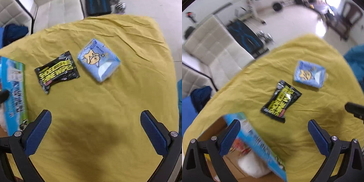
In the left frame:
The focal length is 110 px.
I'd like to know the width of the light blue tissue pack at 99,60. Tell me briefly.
It's about 0.098 metres across.
